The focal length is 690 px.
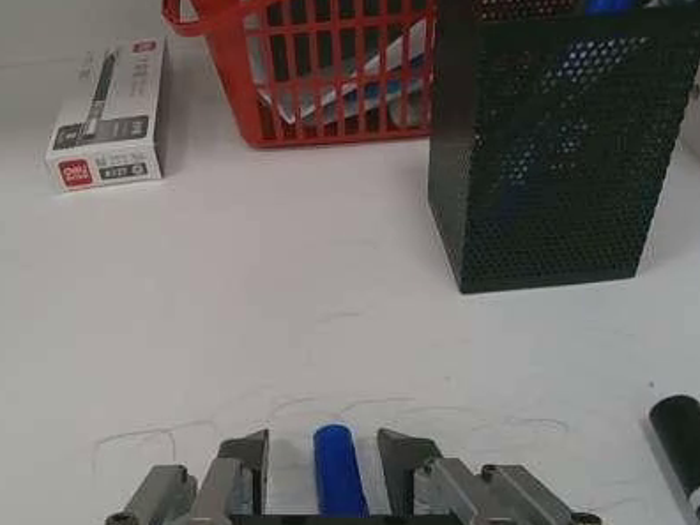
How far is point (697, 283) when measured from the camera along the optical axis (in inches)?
11.18

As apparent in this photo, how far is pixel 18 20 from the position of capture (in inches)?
18.87

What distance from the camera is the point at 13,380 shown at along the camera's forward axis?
25.7 cm

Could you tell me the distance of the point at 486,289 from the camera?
28.3 cm

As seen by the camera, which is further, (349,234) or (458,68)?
(349,234)

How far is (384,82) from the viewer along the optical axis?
35.3 centimetres

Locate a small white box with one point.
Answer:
(110, 115)

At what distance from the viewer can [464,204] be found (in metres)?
0.262

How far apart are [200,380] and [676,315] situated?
182 millimetres

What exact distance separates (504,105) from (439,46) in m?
0.056

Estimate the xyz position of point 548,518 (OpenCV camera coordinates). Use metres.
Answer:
(0.039, 0.050, 0.135)

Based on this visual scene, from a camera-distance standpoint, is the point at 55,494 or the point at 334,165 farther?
the point at 334,165

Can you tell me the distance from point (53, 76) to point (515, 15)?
336 millimetres

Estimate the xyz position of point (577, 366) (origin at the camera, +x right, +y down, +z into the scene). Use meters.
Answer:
(0.081, 0.038, 0.253)

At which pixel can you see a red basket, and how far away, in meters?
(320,27), 0.326 meters

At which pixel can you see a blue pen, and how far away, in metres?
(338, 467), 0.207 metres

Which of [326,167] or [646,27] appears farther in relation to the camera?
[326,167]

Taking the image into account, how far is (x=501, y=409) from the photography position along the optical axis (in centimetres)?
23.9

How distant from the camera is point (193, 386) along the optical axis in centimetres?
25.2

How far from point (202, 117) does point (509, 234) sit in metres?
0.225

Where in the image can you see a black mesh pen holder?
(566, 133)
